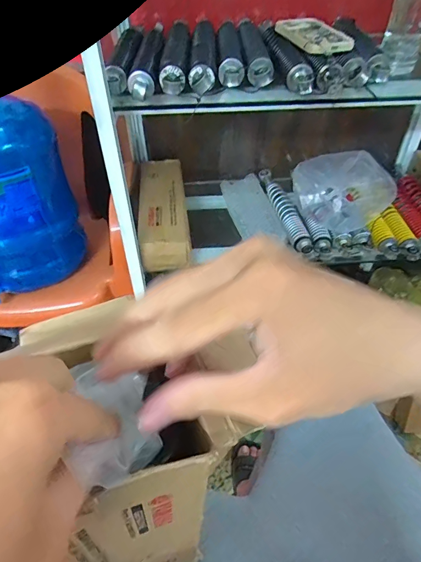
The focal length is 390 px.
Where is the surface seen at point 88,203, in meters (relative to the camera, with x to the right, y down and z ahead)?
(-0.316, -0.200, 1.005)

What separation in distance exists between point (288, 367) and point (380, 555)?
37.8 centimetres

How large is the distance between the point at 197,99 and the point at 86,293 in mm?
490

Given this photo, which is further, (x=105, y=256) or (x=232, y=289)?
(x=105, y=256)

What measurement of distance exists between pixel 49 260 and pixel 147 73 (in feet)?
1.445

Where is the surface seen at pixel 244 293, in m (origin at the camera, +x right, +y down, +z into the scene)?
(0.014, 0.005, 0.160)

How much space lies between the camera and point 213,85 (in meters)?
0.606

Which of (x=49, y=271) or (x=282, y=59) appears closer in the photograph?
(x=282, y=59)

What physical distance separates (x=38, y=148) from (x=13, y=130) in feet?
0.173

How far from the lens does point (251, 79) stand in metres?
0.622

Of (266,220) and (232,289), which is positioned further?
(266,220)

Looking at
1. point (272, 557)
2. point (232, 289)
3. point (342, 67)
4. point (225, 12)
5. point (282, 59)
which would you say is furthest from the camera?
point (225, 12)

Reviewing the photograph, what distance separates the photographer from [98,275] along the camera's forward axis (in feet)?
2.878

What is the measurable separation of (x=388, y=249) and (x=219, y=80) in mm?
517

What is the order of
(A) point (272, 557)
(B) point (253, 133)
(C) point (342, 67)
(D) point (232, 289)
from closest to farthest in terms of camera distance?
(D) point (232, 289) < (A) point (272, 557) < (C) point (342, 67) < (B) point (253, 133)

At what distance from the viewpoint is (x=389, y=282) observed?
3.900 feet

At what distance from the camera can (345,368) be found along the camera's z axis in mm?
161

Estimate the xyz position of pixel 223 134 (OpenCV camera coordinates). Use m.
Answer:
(0.035, -0.394, 1.045)

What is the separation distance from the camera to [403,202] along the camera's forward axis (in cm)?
93.7

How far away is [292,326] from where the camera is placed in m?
0.159

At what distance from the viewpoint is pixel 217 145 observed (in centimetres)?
106.3

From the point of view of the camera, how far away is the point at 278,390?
165 millimetres

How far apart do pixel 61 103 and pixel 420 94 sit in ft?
2.622
